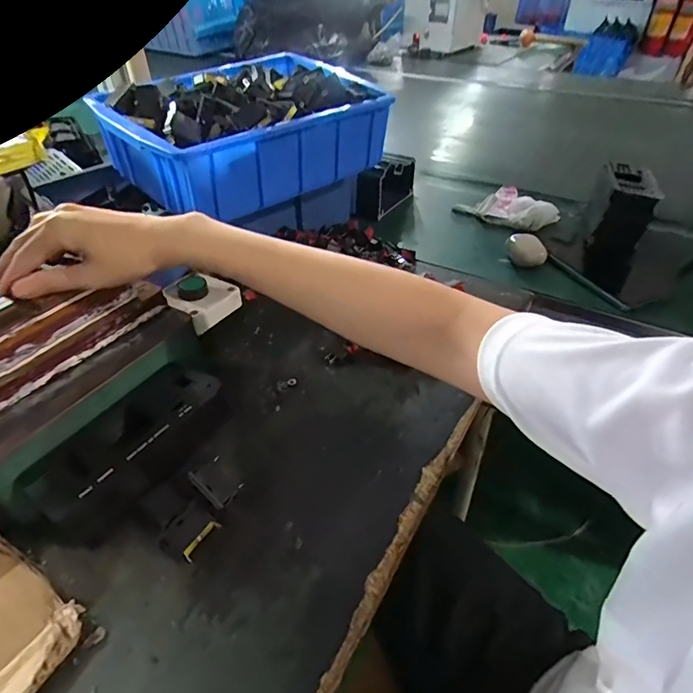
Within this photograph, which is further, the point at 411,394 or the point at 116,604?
the point at 411,394

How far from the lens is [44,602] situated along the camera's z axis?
0.295 meters

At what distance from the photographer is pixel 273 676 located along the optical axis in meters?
0.264

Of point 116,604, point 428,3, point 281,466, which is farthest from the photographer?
point 428,3

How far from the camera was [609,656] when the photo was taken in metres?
0.318

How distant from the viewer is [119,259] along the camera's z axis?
0.339 m

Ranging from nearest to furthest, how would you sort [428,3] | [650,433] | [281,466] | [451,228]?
[650,433], [281,466], [451,228], [428,3]

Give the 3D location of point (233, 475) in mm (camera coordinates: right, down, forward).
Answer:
(-87, 99, 359)

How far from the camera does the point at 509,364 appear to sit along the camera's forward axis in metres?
0.276

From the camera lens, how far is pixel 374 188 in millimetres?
664

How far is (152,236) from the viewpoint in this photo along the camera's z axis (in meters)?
0.337

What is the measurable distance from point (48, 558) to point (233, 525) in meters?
0.126

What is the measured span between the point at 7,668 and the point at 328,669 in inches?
7.19

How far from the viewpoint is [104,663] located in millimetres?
273

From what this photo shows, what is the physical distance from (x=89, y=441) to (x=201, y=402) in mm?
83

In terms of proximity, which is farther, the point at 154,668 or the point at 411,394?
the point at 411,394

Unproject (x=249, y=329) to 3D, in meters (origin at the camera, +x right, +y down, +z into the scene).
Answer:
(-0.105, -0.018, 0.507)

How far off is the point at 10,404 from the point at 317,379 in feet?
0.790

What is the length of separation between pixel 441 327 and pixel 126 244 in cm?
23.1

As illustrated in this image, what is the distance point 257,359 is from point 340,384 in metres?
0.092

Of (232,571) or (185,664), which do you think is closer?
(185,664)

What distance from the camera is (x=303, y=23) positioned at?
1343mm

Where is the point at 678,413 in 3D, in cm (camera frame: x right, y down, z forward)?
(14.5, 2.9, 20.4)
